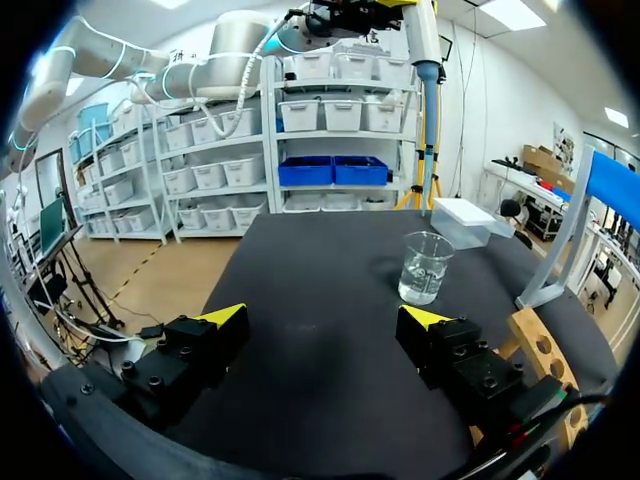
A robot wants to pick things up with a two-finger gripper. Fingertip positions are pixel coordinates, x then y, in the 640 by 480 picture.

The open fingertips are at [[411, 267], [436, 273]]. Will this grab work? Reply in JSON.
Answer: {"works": false, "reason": "too_narrow"}

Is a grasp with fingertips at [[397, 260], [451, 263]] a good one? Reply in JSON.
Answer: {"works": true}

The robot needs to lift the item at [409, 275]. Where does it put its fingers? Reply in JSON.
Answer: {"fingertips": [[392, 253], [455, 271]]}

